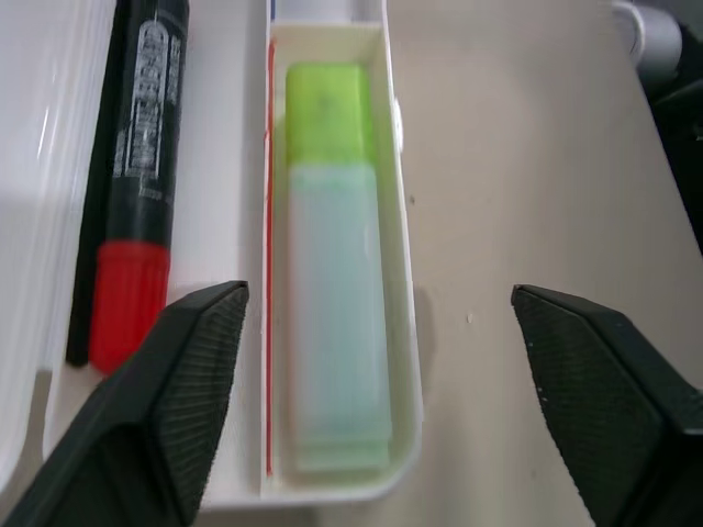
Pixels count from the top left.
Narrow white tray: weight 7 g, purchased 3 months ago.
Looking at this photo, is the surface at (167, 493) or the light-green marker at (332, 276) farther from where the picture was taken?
light-green marker at (332, 276)
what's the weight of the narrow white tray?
7 g
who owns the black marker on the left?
I can't tell who owns it from the photo.
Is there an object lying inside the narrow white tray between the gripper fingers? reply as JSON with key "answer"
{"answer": "yes"}
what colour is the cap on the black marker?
red
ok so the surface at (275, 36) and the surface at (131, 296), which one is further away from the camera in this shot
surface at (275, 36)
